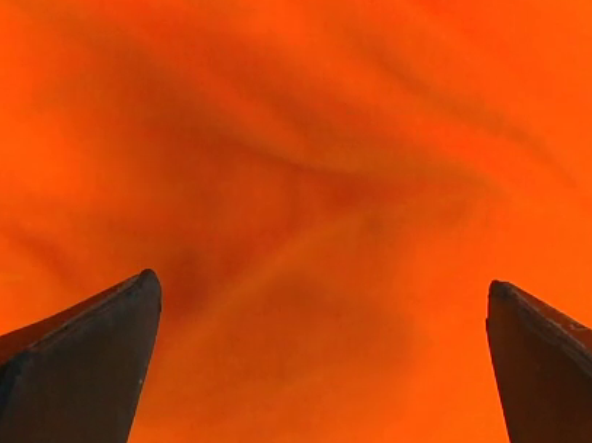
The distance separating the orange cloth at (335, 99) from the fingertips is 0.079m.
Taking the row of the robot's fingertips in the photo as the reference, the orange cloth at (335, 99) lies above it.
